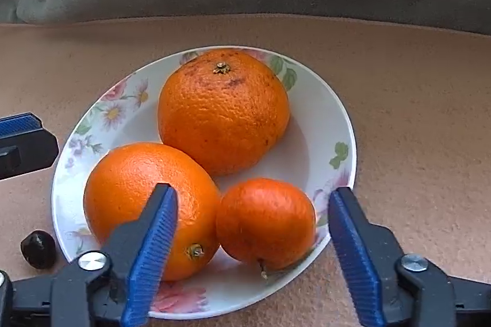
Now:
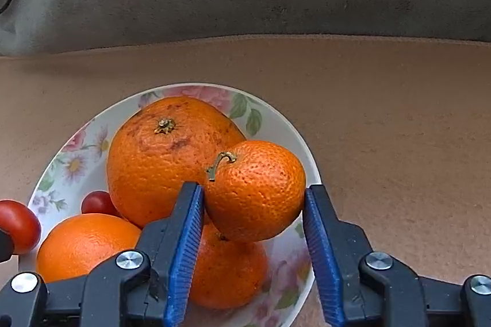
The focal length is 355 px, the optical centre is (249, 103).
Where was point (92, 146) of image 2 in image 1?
[132, 96]
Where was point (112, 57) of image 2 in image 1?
[146, 26]
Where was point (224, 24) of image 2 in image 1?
[258, 1]
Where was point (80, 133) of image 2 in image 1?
[120, 84]
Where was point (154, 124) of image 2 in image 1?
[212, 66]
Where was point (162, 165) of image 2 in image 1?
[222, 98]
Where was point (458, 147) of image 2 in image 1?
[459, 112]
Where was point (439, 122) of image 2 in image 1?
[443, 92]
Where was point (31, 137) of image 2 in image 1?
[57, 95]
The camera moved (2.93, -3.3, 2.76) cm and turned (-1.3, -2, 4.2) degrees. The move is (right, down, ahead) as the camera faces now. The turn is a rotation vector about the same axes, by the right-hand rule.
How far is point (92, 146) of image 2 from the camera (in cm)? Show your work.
Same point in image 1: (132, 96)
Lens distortion: too large to triangulate
Estimated depth ≈ 22.0 cm
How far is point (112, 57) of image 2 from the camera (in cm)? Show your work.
Same point in image 1: (146, 26)
Lens distortion: too large to triangulate
Estimated depth ≈ 30.2 cm
